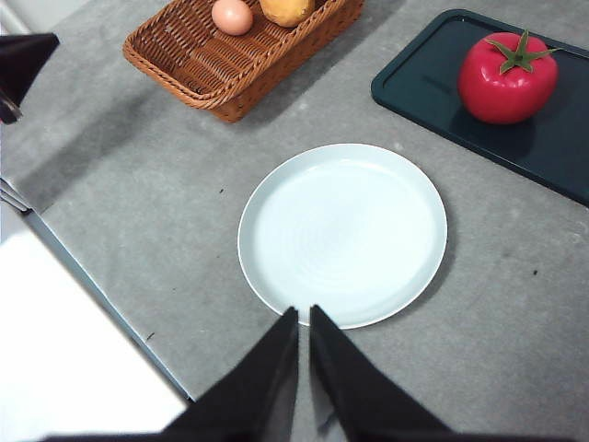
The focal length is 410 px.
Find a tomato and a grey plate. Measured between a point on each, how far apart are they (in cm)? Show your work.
Tomato: at (506, 80), depth ~ 35.3 cm
Grey plate: at (277, 197), depth ~ 41.2 cm
Gap across the image ~ 21.9 cm
Depth gap = 41.2 - 35.3 = 5.9 cm
Total distance = sqrt(gap across the image**2 + depth gap**2) = sqrt(21.9**2 + 5.9**2) = 22.7 cm
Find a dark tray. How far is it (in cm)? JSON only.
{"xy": [433, 83], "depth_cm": 44.5}
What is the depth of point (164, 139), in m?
0.496
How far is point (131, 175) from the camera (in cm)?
47.9
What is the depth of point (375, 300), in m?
0.342
